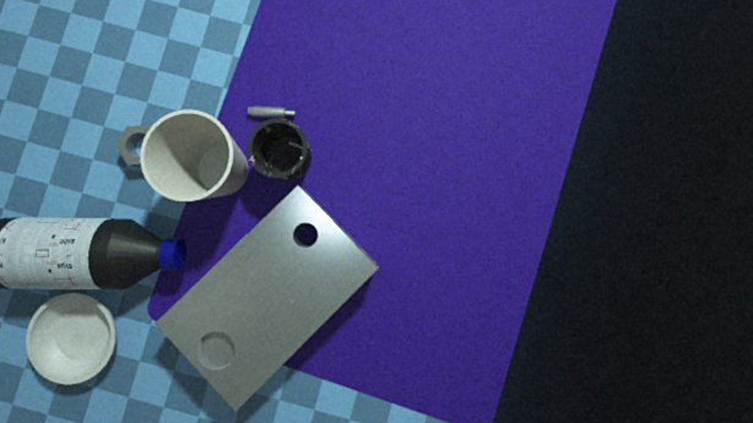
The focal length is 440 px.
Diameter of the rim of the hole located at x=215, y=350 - 3.3 centimetres
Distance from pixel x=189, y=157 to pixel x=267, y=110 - 8.9 centimetres
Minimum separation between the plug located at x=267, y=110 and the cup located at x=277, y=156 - 1.5 centimetres
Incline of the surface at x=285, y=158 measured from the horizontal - 0°
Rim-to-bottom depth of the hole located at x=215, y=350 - 1.0 centimetres
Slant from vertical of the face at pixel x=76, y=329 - 90°
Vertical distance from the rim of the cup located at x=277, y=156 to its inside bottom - 5.4 centimetres
